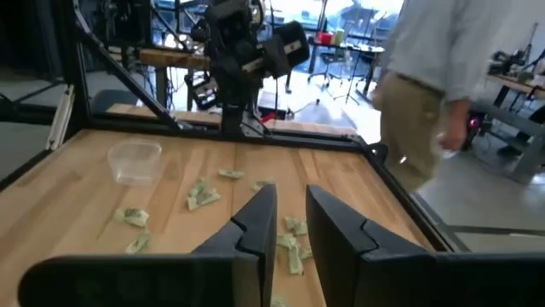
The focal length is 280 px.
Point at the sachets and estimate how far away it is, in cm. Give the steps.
Location: (200, 195)
Edges: (186, 200), (210, 188)
Size in pixels = √((210 − 186)² + (200 − 188)²) = 27 px
Physical size ≈ 5.1 cm
Depth = focal length × physical size ÷ size in pixels = 280 × 5.1 ÷ 27 = 52.9 cm
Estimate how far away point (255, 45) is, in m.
0.388
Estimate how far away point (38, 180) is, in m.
0.482
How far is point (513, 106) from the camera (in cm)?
309.8
